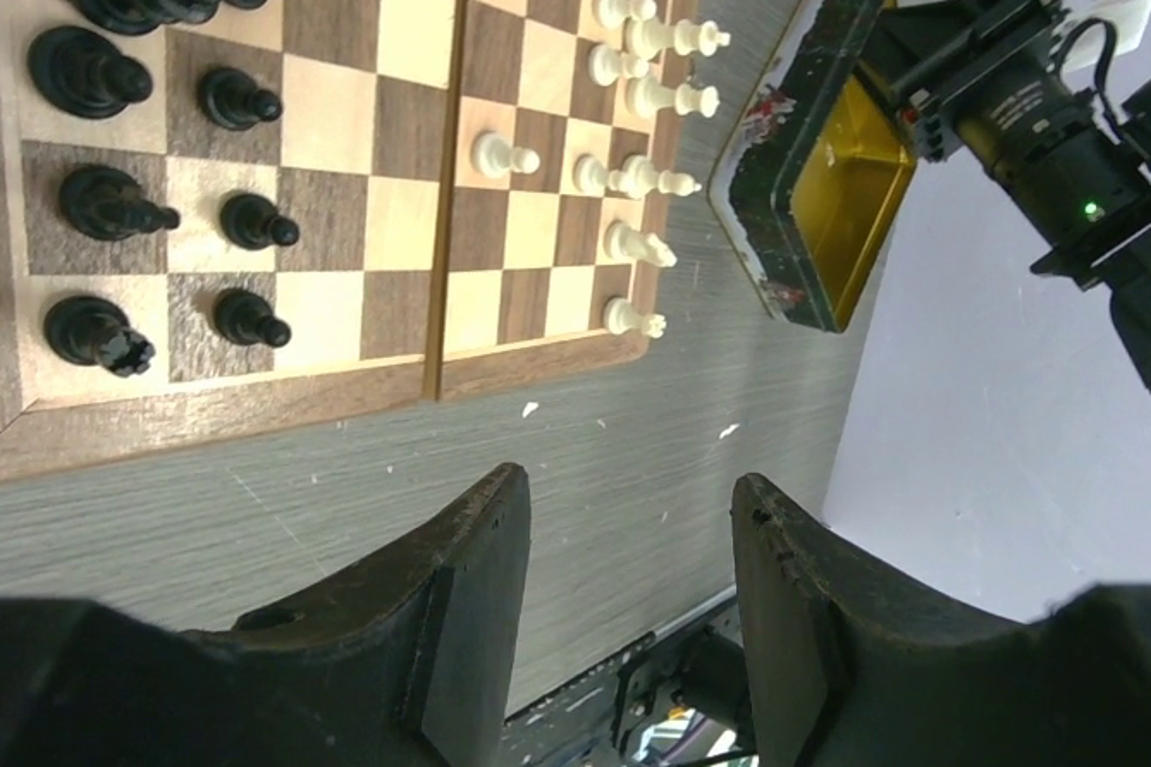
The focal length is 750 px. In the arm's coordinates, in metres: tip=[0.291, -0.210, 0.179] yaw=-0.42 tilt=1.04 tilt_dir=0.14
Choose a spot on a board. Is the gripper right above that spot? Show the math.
Board: pixel (530, 276)
Where the gripper would land: (256, 350)
Gap right in the image ≈ 0.116 m
Gap up in the image ≈ -0.001 m
Image right, in the arm's axes = (cos(yaw), sin(yaw)) = (cos(-0.42), sin(-0.42)) = (0.913, -0.408)
Image up, in the arm's axes = (-sin(yaw), cos(yaw)) = (0.408, 0.913)
Move = gap right × image right + gap up × image up = 0.116 × (0.913, -0.408) + (-0.001) × (0.408, 0.913) = (0.106, -0.048) m
New position = tip + move = (0.291, -0.210) + (0.106, -0.048) = (0.397, -0.258) m
Length of the move = √(0.106² + (-0.048)²) = 0.116 m
Lined up (within 0.02 m)? 0.116 ≥ 0.02, so no
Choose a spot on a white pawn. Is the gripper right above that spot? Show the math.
White pawn: pixel (501, 159)
Where the gripper would land: (256, 350)
Gap right in the image ≈ 0.093 m
Gap up in the image ≈ 0.048 m
Image right, in the arm's axes = (cos(yaw), sin(yaw)) = (cos(-0.42), sin(-0.42)) = (0.913, -0.408)
Image up, in the arm's axes = (-sin(yaw), cos(yaw)) = (0.408, 0.913)
Move = gap right × image right + gap up × image up = 0.093 × (0.913, -0.408) + 0.048 × (0.408, 0.913) = (0.104, 0.006) m
New position = tip + move = (0.291, -0.210) + (0.104, 0.006) = (0.395, -0.204) m
Length of the move = √(0.104² + 0.006²) = 0.104 m
Lined up (within 0.02 m)? 0.104 ≥ 0.02, so no
